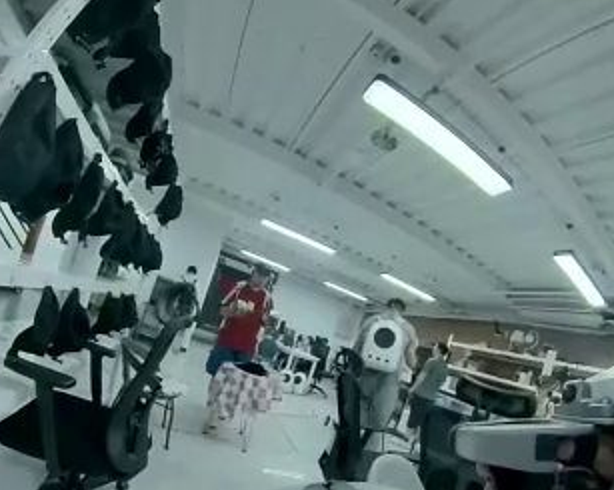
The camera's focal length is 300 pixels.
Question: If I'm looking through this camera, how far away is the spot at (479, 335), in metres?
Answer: 4.115 m

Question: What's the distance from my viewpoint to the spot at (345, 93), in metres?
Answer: 2.418 m

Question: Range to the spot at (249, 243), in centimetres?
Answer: 511.1 cm

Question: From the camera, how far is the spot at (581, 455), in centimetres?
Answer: 11.8 cm

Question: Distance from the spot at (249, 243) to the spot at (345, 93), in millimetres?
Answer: 3190 mm

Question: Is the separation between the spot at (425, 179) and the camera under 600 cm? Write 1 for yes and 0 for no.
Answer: 1

